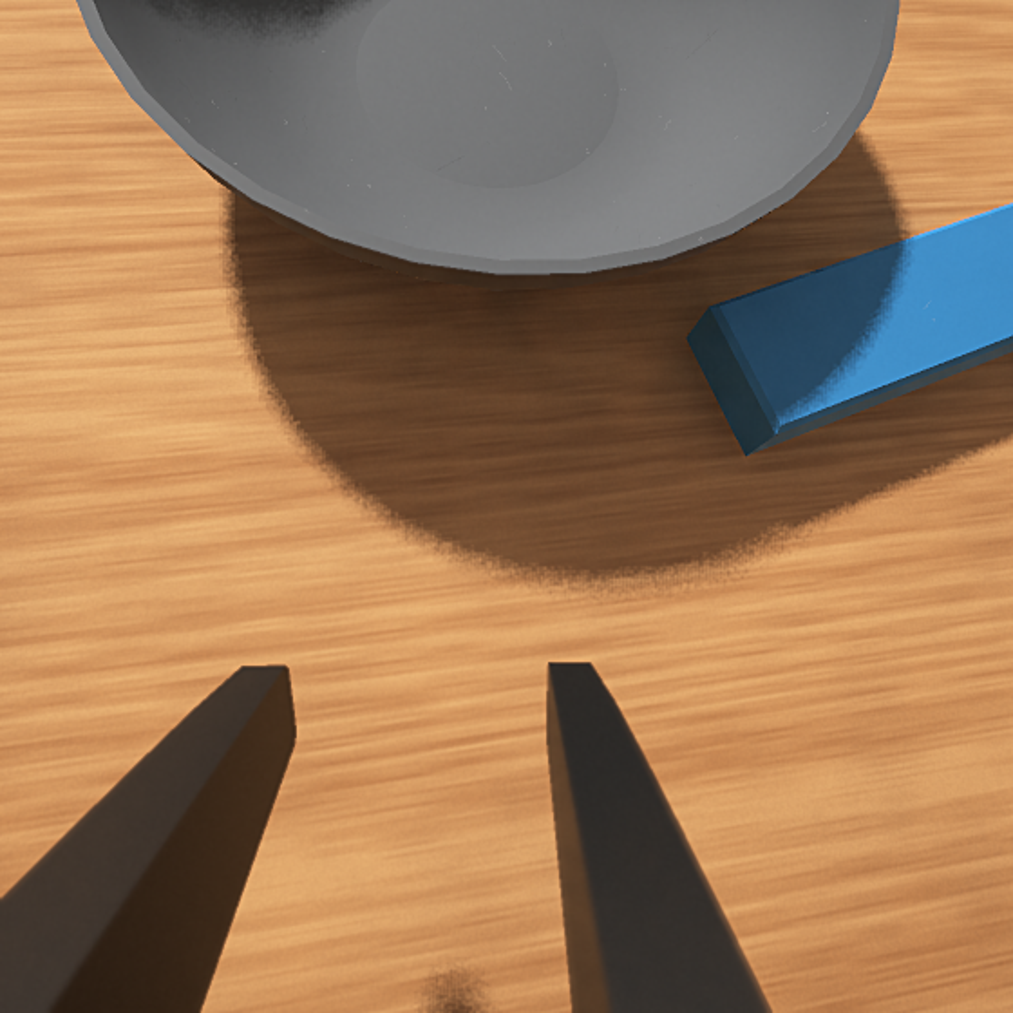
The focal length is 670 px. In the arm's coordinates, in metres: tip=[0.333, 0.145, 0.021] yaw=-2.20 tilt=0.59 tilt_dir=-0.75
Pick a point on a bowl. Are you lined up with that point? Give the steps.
Bowl: at (505, 120)
Where the gripper would land: (426, 690)
Offset right in the image: about 0.019 m
Offset up in the image: about 0.152 m
Image right, in the arm's axes = (cos(yaw), sin(yaw)) = (cos(-2.20), sin(-2.20)) = (-0.589, -0.808)
Image up, in the arm's axes = (-sin(yaw), cos(yaw)) = (0.808, -0.589)
Move = offset right * image right + offset up * image up = 0.019 * (-0.589, -0.808) + 0.152 * (0.808, -0.589) = (0.112, -0.105) m
Goal = tip + move = (0.333, 0.145) + (0.112, -0.105) = (0.445, 0.040) m
Length of the move = sqrt(0.112^2 + (-0.105)^2) = 0.154 m
Lined up (within 0.02 m)? 0.154 >= 0.02, so no
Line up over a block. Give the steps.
Block: at (860, 330)
Where the gripper would land: (426, 690)
Offset right in the image: about 0.103 m
Offset up in the image: about 0.084 m
Image right, in the arm's axes = (cos(yaw), sin(yaw)) = (cos(-2.20), sin(-2.20)) = (-0.589, -0.808)
Image up, in the arm's axes = (-sin(yaw), cos(yaw)) = (0.808, -0.589)
Move = offset right * image right + offset up * image up = 0.103 * (-0.589, -0.808) + 0.084 * (0.808, -0.589) = (0.007, -0.133) m
Goal = tip + move = (0.333, 0.145) + (0.007, -0.133) = (0.340, 0.012) m
Length of the move = sqrt(0.007^2 + (-0.133)^2) = 0.133 m
Lined up to begin with (within 0.02 m)? 0.133 >= 0.02, so no
